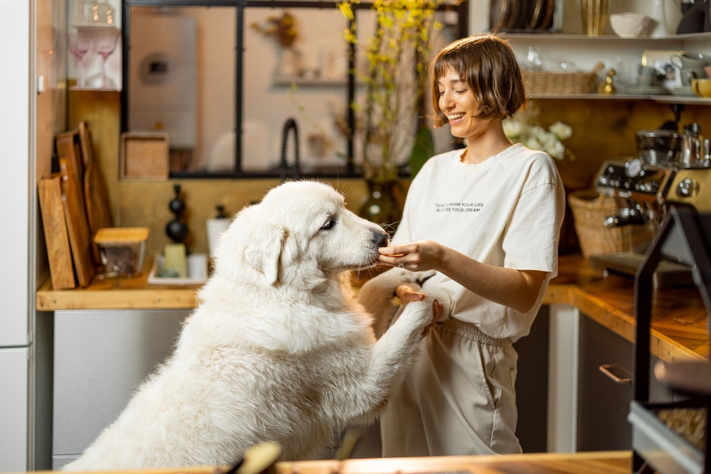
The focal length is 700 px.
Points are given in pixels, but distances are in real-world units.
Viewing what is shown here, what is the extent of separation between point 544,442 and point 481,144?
64.5 inches

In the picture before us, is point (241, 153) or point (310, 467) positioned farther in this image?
point (241, 153)

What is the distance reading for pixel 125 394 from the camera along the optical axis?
281 centimetres

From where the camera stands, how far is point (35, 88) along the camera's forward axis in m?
2.55

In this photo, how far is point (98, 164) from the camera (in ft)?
11.3

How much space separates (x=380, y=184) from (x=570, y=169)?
1.01m

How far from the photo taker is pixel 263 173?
11.9 ft

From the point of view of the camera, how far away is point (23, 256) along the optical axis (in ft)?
8.36

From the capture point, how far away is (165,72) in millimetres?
4828

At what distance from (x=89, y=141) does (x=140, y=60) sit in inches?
63.1

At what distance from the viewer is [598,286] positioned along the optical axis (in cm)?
284

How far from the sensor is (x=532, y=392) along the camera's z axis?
9.53 feet

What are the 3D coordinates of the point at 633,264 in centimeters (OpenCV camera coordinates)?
(110, 11, 279)

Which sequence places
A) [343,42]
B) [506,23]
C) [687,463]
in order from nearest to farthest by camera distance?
1. [687,463]
2. [506,23]
3. [343,42]

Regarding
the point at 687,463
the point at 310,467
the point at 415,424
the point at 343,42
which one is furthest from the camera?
the point at 343,42

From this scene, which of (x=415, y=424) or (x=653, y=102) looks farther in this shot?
(x=653, y=102)

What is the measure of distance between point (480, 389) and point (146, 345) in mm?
1544

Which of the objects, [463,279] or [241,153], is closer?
[463,279]

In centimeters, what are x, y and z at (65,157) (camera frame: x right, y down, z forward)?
(-123, -34, 298)

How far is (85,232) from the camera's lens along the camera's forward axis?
299cm

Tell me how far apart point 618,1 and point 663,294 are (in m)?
1.42

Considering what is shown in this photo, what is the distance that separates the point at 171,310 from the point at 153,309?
0.23 ft

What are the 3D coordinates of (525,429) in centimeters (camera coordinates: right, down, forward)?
(71, 80, 291)
